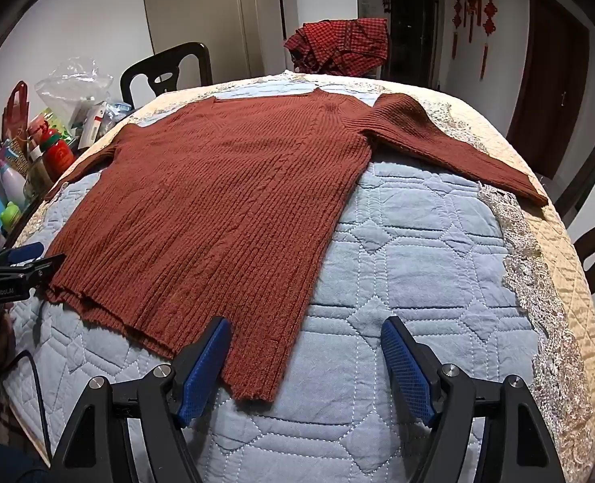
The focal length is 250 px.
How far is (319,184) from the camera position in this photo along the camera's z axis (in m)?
0.175

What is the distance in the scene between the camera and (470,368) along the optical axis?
8.9 cm

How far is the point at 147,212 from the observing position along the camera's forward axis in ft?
0.575

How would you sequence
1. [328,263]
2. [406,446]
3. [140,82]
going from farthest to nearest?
[140,82] → [328,263] → [406,446]

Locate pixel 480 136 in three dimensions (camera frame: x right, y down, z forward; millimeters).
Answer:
(265, -161, 267)

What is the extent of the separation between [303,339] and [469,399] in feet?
0.262

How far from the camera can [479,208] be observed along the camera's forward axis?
16.2cm

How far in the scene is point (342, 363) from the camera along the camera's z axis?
10.3 centimetres

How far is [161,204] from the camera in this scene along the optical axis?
180 mm

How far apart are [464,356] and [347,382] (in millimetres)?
63

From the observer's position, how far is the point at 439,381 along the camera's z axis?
6.1 cm

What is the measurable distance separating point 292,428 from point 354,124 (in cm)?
25.2

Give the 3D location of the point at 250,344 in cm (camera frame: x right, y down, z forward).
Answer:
(-2.2, 4.7, 10.6)

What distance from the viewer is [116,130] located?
0.435 m

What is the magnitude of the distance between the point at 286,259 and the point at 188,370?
8.1 cm

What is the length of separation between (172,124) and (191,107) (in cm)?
6.0

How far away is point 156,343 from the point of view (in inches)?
4.31

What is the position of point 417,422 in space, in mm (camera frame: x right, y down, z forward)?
(53, 80, 78)

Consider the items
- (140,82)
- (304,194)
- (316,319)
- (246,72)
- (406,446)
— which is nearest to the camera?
(406,446)

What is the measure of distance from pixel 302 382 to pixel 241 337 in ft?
0.117

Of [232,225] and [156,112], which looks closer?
[232,225]

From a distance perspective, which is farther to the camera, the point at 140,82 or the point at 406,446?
the point at 140,82

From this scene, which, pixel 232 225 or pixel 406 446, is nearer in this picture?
pixel 406 446
